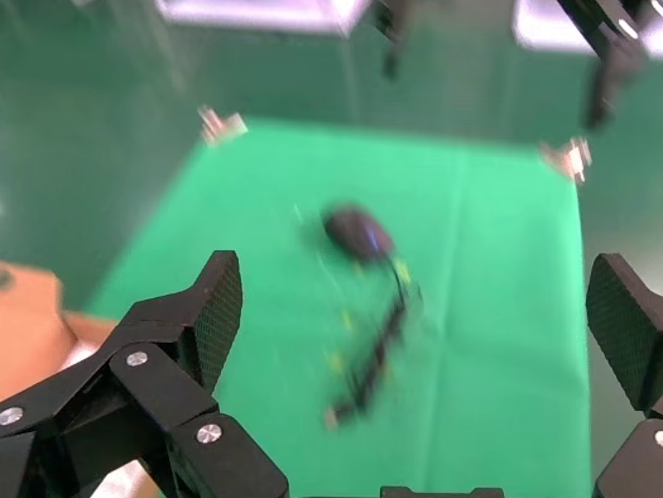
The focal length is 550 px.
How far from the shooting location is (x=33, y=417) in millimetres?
99

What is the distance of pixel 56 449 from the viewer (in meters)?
0.101

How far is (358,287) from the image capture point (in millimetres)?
551

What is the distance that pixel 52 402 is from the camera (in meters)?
0.103

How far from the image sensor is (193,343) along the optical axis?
0.416 feet

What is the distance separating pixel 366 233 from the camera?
55.9cm

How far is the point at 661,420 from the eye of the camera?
86mm
